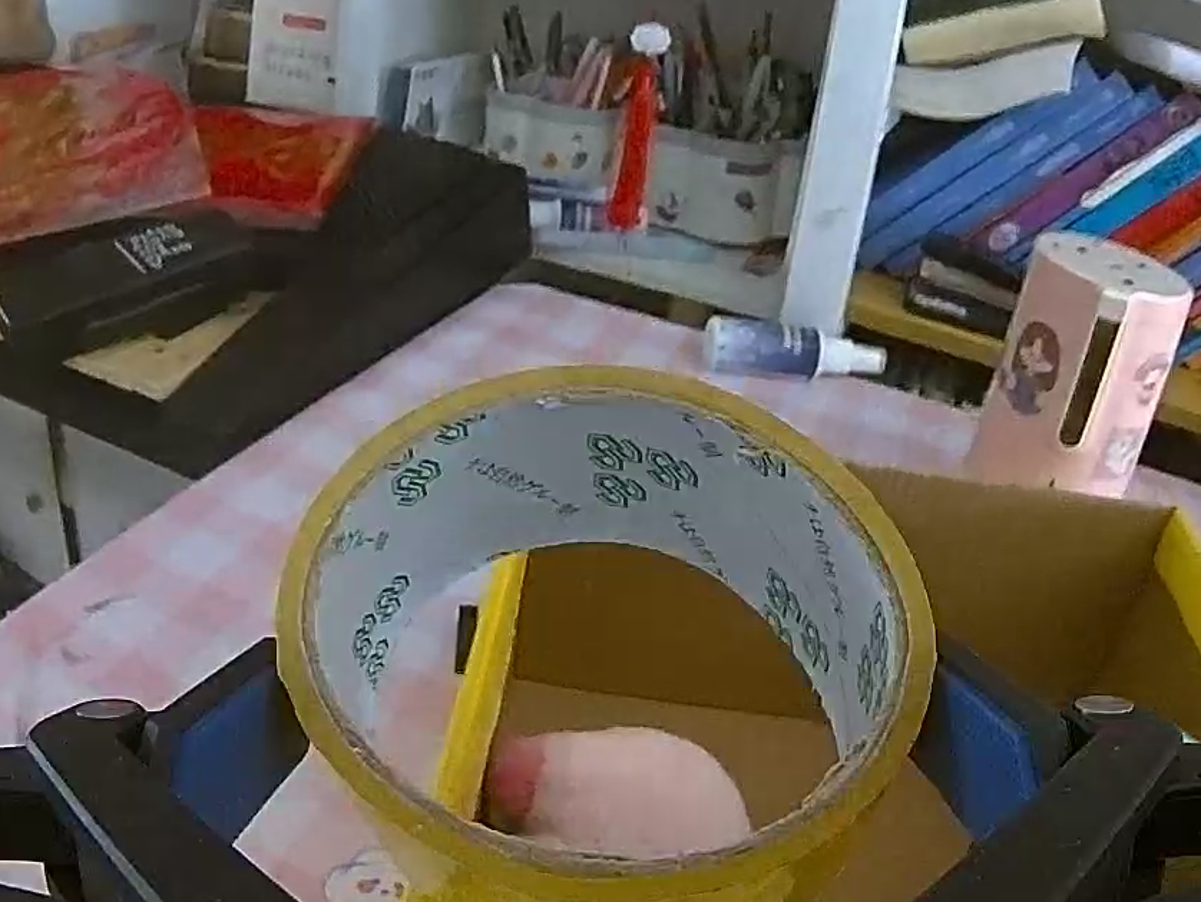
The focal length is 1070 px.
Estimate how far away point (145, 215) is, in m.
0.649
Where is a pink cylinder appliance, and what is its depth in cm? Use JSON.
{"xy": [1104, 311], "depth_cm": 44.6}
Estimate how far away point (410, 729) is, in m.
0.382
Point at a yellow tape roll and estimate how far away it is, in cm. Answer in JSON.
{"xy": [562, 453], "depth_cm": 16.2}
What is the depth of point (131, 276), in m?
0.579
